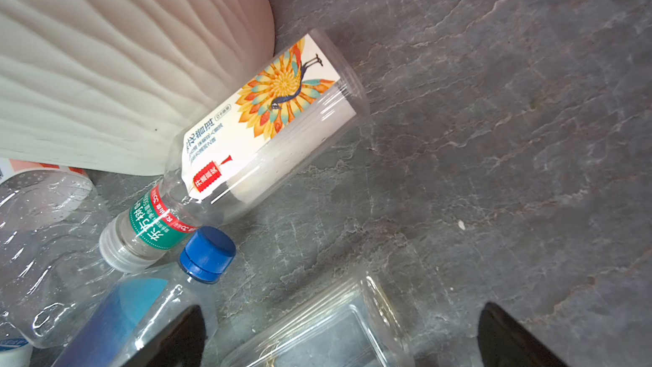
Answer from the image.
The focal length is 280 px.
In the image, the bin at (69, 45) is, relative to the blue-capped bottle at (205, 253), on the left.
toward the blue-capped bottle at (205, 253), the camera-relative depth direction for the bin at (69, 45): farther
Sliding the peacock-labelled bottle at (271, 123) over to the bin at (69, 45) would move it in the image in this vertical direction: up.
The vertical direction in the picture that takes the blue-capped bottle at (205, 253) to the bin at (69, 45) is up.
compared to the peacock-labelled bottle at (271, 123), the bin at (69, 45) is more to the left in this shot.
